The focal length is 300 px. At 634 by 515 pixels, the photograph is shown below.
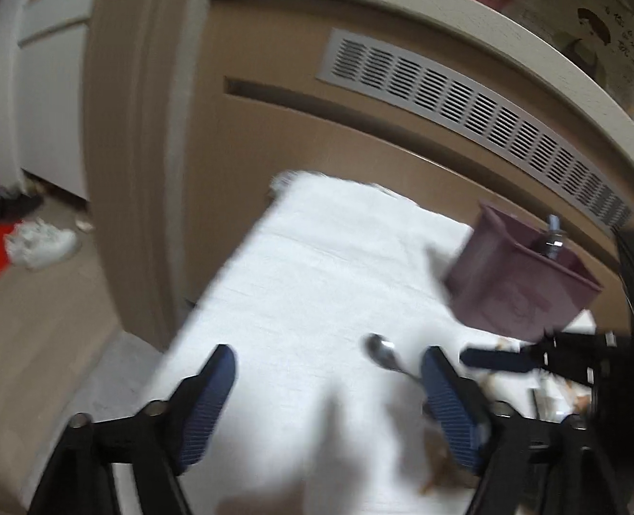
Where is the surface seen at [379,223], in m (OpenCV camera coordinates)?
(0.079, -0.044, 0.368)

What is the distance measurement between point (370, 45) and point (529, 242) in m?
0.308

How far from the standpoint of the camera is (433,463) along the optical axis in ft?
0.501

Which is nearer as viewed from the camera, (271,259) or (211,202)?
(271,259)

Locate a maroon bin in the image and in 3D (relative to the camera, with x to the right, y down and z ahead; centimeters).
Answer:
[513, 289], at (18.2, 2.8, 22.8)

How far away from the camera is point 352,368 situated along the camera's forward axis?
0.661 ft

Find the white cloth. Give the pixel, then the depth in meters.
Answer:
[307,280], 0.259 meters

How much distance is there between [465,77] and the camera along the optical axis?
290 millimetres

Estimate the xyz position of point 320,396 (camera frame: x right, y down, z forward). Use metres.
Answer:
(0.002, 0.091, 0.179)

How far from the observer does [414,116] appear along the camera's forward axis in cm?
34.1

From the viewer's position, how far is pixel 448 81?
30.0cm

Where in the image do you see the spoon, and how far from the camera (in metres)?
(381, 351), 0.219 metres

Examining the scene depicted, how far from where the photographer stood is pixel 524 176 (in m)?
0.334

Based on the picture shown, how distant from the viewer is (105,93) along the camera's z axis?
0.923ft

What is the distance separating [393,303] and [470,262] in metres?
0.090

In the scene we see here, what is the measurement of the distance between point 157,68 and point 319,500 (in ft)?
1.515

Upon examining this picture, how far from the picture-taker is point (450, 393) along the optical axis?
0.081 meters

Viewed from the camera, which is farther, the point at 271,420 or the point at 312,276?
the point at 312,276

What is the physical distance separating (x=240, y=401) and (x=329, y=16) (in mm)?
426

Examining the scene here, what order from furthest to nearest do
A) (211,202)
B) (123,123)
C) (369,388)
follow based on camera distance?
(211,202)
(123,123)
(369,388)
